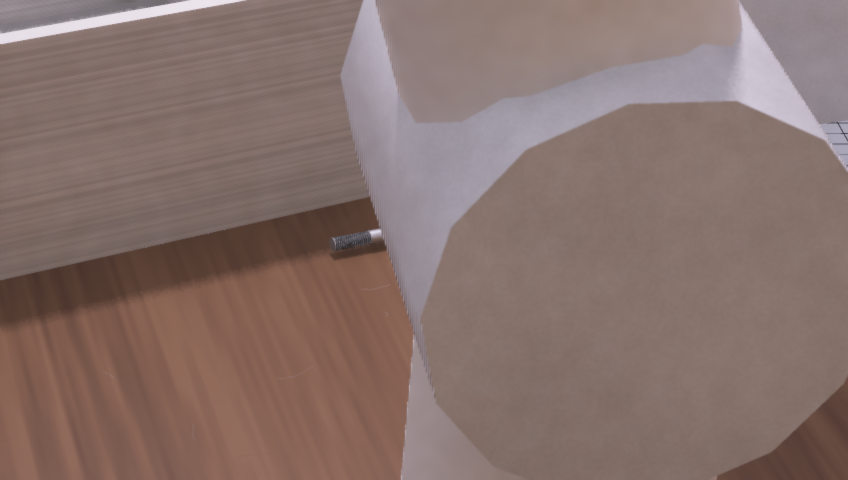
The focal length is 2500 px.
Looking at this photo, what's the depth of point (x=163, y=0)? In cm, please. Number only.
99.5
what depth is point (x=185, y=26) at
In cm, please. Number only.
80.4
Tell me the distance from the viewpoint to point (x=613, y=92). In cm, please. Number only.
43.7
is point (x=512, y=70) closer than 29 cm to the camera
no
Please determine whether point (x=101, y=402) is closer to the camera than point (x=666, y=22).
no
